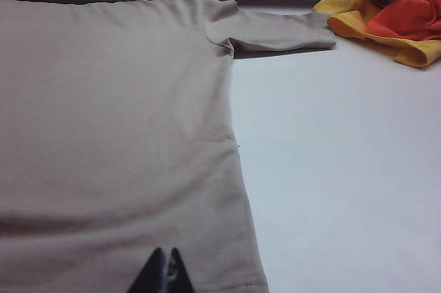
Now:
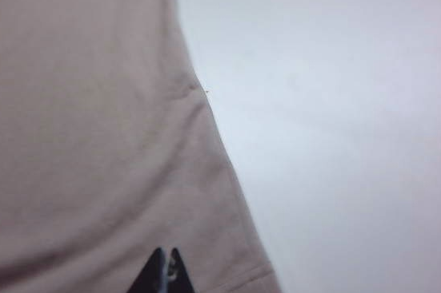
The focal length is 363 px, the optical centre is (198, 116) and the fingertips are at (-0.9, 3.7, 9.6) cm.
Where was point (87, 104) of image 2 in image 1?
[135, 128]
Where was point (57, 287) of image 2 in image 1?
[64, 247]
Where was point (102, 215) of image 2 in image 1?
[123, 205]
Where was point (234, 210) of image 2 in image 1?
[242, 230]
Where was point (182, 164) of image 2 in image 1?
[204, 187]
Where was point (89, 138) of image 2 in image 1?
[128, 150]
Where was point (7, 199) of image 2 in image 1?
[43, 173]
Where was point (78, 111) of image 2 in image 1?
[125, 130]
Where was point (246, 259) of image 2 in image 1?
[245, 268]
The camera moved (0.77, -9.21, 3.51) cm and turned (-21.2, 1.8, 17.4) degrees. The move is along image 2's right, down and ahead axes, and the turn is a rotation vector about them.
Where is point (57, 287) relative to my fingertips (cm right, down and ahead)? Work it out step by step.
In image 1: (64, 247)
Lens distortion: small
Without the rotation = (64, 247) rotated by (21.2, -1.8, -17.4) degrees = (85, 143)
Parallax in y = 143 - 287 = -144 px
Pixels from centre = 143 - 116 = 27 px
Depth = (focal length * move down - pixels from centre * move ahead) / parallax = (363 * (-9.21) - 27 * 3.51) / (-144) = (-3343.23 - 94.77) / (-144) = -3438 / (-144) = 23.9 cm
Right of the camera = (x - centre x) * depth / focal length = (57 - 198) * 23.9 / 363 = -9.3 cm
Down from the camera = (y - centre y) * depth / focal length = (287 - 116) * 23.9 / 363 = 11.3 cm
Offset = (right, down, depth) - fingertips = (-9.3, 11.3, 23.9) - (-0.9, 3.7, 9.6) = (-8.4, 7.6, 14.3) cm
Between the fingers? no
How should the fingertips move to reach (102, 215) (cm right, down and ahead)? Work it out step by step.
In image 1: (123, 205)
Lens distortion: small
Without the rotation = (123, 205) rotated by (21.2, -1.8, -17.4) degrees = (123, 90)
Parallax in y = 90 - 215 = -125 px
Pixels from centre = 90 - 116 = -26 px
Depth = (focal length * move down - pixels from centre * move ahead) / parallax = (363 * (-9.21) - (-26) * 3.51) / (-125) = (-3343.23 - (-91.26)) / (-125) = -3251.97 / (-125) = 26.0 cm
Right of the camera = (x - centre x) * depth / focal length = (102 - 198) * 26.0 / 363 = -6.9 cm
Down from the camera = (y - centre y) * depth / focal length = (215 - 116) * 26.0 / 363 = 7.1 cm
Offset = (right, down, depth) - fingertips = (-6.9, 7.1, 26.0) - (-0.9, 3.7, 9.6) = (-6.0, 3.4, 16.4) cm
Between the fingers? no
